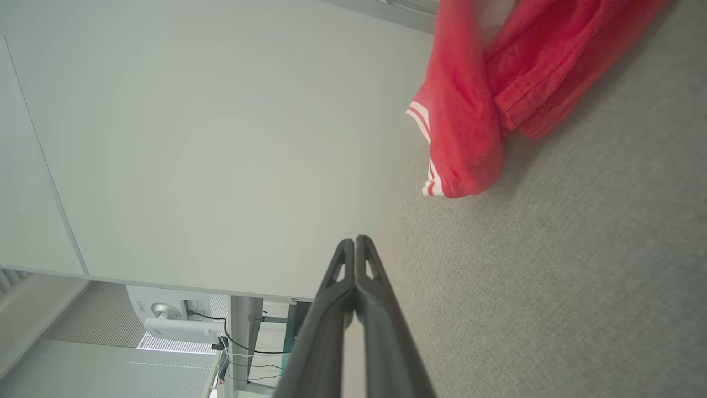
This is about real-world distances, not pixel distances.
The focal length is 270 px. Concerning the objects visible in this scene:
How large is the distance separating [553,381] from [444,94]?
17.6cm

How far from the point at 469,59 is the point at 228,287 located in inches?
42.80

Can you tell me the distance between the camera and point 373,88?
27.52 inches

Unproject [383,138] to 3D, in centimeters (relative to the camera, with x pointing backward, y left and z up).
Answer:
(-77.0, -8.4, 23.6)

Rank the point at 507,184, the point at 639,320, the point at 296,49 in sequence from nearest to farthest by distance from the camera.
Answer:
the point at 639,320 < the point at 507,184 < the point at 296,49

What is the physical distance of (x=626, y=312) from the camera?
120mm

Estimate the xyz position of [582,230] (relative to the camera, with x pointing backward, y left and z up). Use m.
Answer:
(-0.142, -0.122, -0.005)

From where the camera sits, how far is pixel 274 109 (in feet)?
2.324

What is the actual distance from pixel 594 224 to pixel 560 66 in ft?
0.265

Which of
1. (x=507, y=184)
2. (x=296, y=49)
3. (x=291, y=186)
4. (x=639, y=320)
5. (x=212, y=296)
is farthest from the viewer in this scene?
(x=212, y=296)

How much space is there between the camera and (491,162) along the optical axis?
0.168 metres

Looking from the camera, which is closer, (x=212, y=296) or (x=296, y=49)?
(x=296, y=49)

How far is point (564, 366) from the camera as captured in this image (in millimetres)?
144

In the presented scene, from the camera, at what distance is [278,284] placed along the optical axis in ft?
3.439

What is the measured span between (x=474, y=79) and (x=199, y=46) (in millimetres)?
715

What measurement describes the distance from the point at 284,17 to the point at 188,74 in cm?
26.4

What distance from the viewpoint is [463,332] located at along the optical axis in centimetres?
21.5

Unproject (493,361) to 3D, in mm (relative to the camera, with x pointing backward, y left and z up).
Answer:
(-187, -98, -97)

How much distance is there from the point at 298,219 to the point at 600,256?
81.5 centimetres

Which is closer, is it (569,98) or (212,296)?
(569,98)

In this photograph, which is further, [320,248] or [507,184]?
[320,248]

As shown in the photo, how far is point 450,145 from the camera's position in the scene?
175 millimetres

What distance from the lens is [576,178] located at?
147 millimetres
